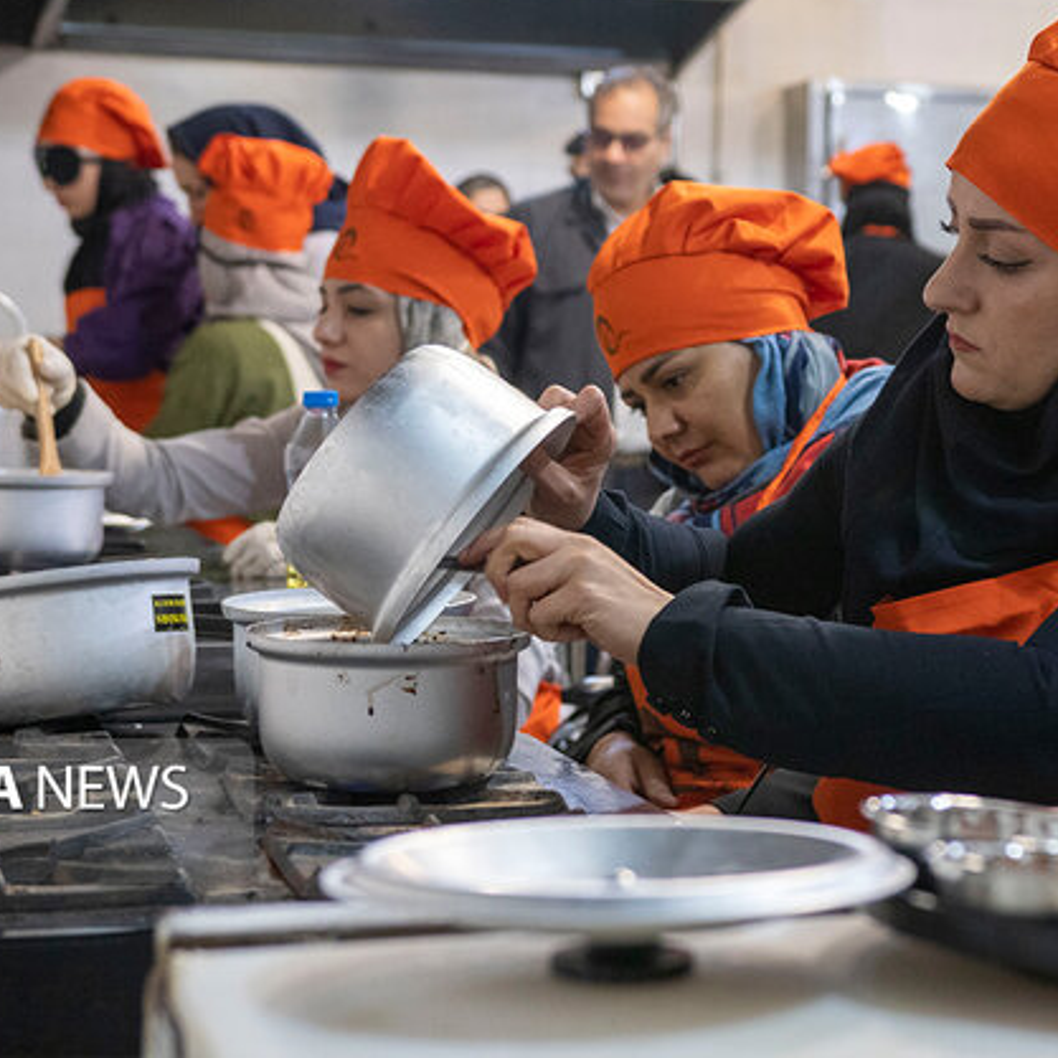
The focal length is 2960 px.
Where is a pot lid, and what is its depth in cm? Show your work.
Location: (622, 874)
Edges: (323, 874), (912, 868)
Size in the image = √((912 - 323)² + (874 - 868)²) = 589 px
Physical size ≈ 29.4 cm
Distance from the camera = focal length · physical size / size in the image = 2960 · 29.4 / 589 = 147.7 cm
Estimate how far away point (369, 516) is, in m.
1.89
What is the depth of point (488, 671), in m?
2.00
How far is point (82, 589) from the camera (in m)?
2.23
